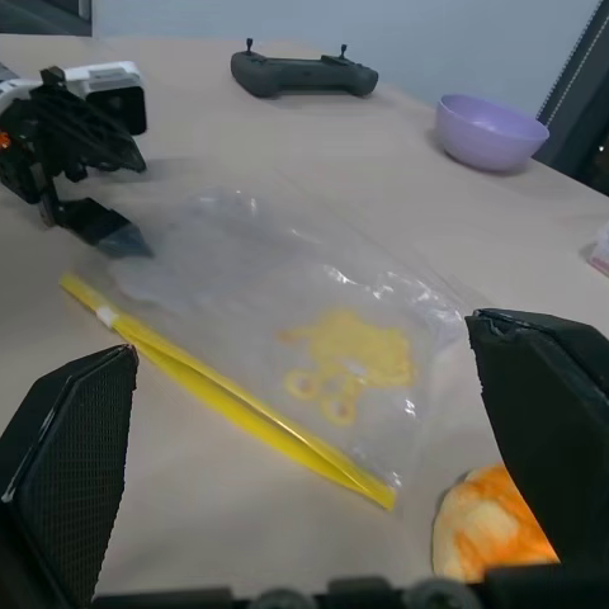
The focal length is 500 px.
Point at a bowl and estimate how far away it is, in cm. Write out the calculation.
Location: (490, 131)
Endpoints: (436, 120), (536, 152)
Size in pixels = √((536 - 436)² + (152 - 120)²) = 105 px
Physical size ≈ 11.8 cm
Distance = focal length · physical size / size in pixels = 500 · 11.8 / 105 = 56.2 cm
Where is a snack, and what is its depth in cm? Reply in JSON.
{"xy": [484, 539], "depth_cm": 21.6}
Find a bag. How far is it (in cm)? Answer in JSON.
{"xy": [287, 330], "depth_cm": 30.7}
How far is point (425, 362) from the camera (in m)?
0.31
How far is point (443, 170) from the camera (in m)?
0.56
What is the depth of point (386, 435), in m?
0.26
